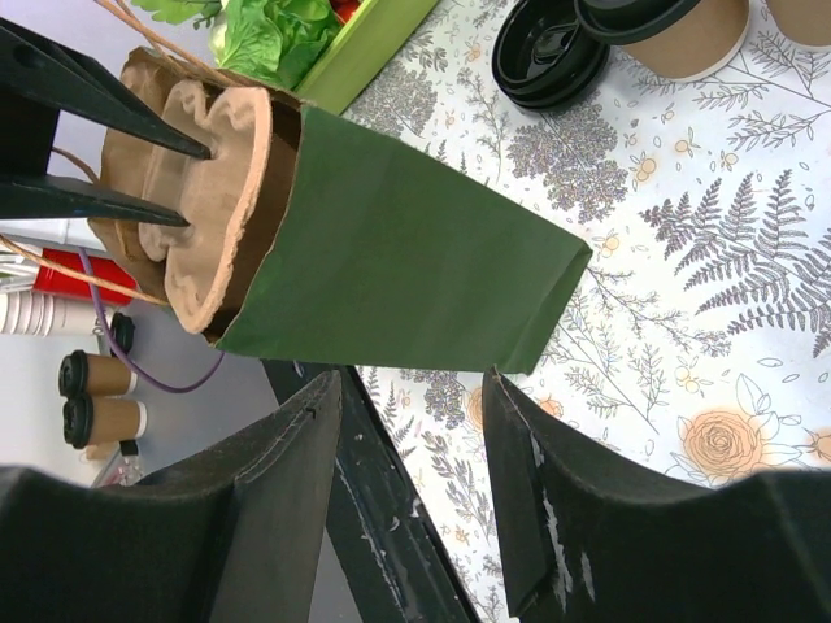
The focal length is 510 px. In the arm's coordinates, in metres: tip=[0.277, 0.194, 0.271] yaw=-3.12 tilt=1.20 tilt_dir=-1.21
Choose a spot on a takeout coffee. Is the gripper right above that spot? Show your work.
Takeout coffee: at (684, 39)
Going straight down, the gripper lands at: (659, 404)
Error right in the picture ≈ 0.052 m
Error up in the picture ≈ 0.210 m
Picture right, in the arm's axes = (cos(yaw), sin(yaw)) = (cos(-3.12), sin(-3.12)) = (-1.000, -0.022)
Picture up, in the arm's axes = (-sin(yaw), cos(yaw)) = (0.022, -1.000)
Move = error right × picture right + error up × picture up = 0.052 × (-1.000, -0.022) + 0.210 × (0.022, -1.000) = (-0.047, -0.211) m
Target = tip + move = (0.277, 0.194) + (-0.047, -0.211) = (0.230, -0.017) m
Distance to move = √((-0.047)² + (-0.211)²) = 0.216 m
Lined up (within 0.02 m)? 0.216 ≥ 0.02, so no
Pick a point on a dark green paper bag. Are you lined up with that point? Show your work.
Dark green paper bag: at (399, 265)
Going straight down, the gripper lands at: (659, 404)
Error right in the picture ≈ -0.057 m
Error up in the picture ≈ 0.060 m
Picture right, in the arm's axes = (cos(yaw), sin(yaw)) = (cos(-3.12), sin(-3.12)) = (-1.000, -0.022)
Picture up, in the arm's axes = (-sin(yaw), cos(yaw)) = (0.022, -1.000)
Move = error right × picture right + error up × picture up = -0.057 × (-1.000, -0.022) + 0.060 × (0.022, -1.000) = (0.058, -0.059) m
Target = tip + move = (0.277, 0.194) + (0.058, -0.059) = (0.335, 0.135) m
Distance to move = √(0.058² + (-0.059)²) = 0.083 m
Lined up (within 0.02 m)? 0.083 ≥ 0.02, so no
